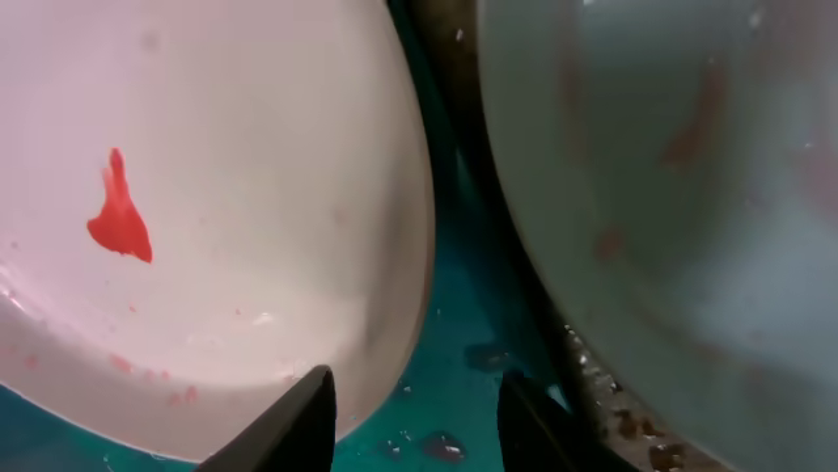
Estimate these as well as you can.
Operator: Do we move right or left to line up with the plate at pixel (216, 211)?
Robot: left
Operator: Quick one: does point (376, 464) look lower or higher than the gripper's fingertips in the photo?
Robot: lower
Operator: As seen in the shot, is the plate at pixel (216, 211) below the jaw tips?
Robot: no
